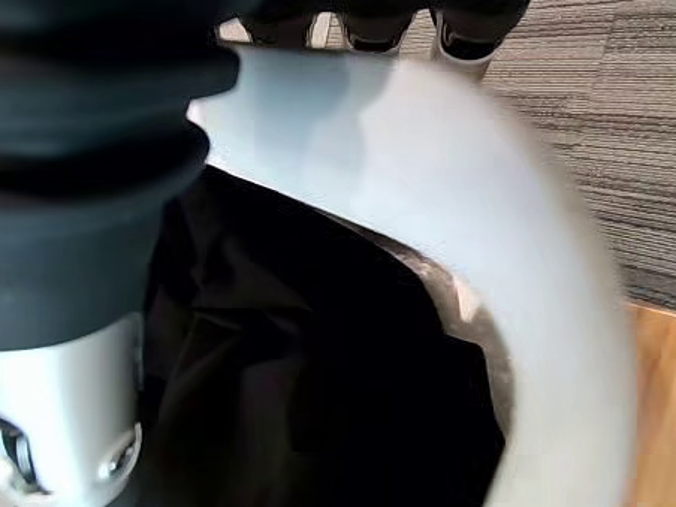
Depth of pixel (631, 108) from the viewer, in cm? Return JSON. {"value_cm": 56.3}
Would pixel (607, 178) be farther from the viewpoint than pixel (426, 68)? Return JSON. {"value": true}
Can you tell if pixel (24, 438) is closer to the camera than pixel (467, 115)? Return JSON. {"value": true}
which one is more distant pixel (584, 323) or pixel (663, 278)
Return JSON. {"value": "pixel (663, 278)"}
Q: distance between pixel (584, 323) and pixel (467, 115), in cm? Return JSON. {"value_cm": 4.5}
